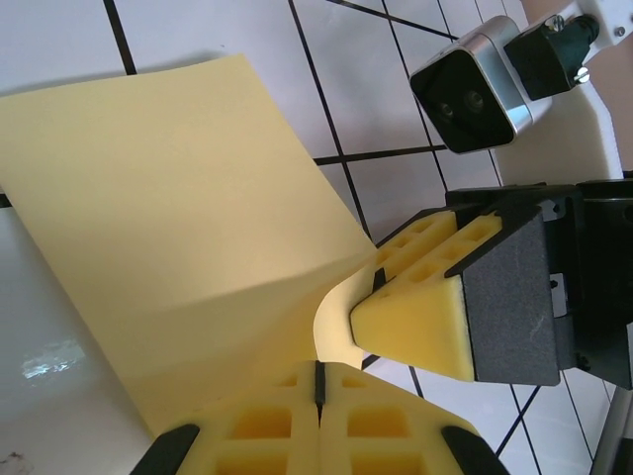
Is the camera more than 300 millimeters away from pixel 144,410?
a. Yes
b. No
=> b
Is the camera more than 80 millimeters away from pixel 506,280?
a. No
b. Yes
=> b
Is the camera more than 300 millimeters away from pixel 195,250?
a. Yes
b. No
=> b
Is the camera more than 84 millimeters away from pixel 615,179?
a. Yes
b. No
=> a
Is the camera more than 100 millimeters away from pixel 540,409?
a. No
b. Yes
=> b
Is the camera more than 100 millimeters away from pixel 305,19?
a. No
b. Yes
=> b
